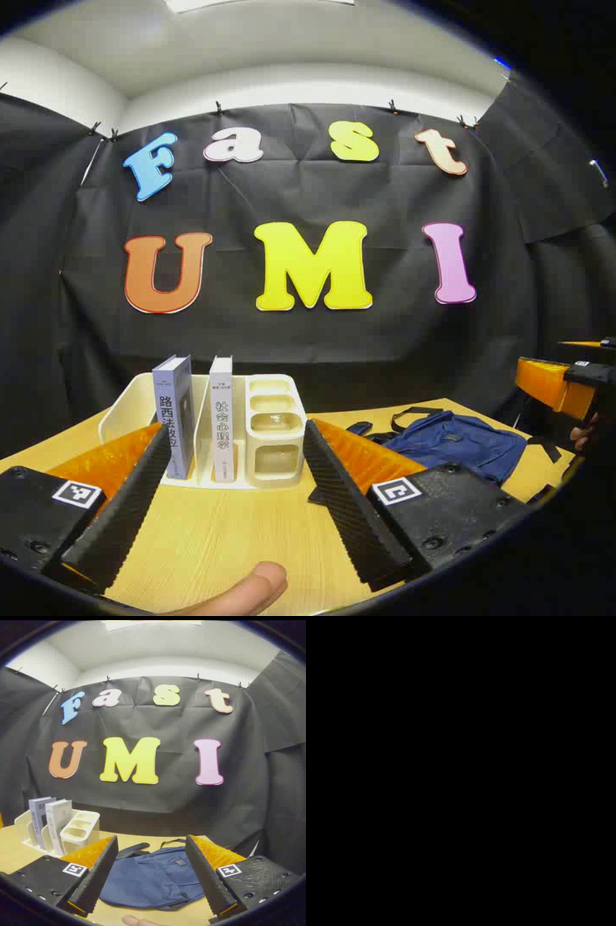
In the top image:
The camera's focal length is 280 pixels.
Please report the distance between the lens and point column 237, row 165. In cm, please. Somewhere near 77.6 centimeters.
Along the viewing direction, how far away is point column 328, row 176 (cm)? I'd estimate 80.1 centimeters.
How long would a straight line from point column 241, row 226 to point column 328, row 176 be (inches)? I get 13.8 inches.
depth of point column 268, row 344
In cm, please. 74.5 centimeters, roughly.
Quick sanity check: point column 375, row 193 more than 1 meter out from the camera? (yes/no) No.
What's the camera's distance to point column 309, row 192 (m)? Roughly 0.792 meters from the viewpoint.
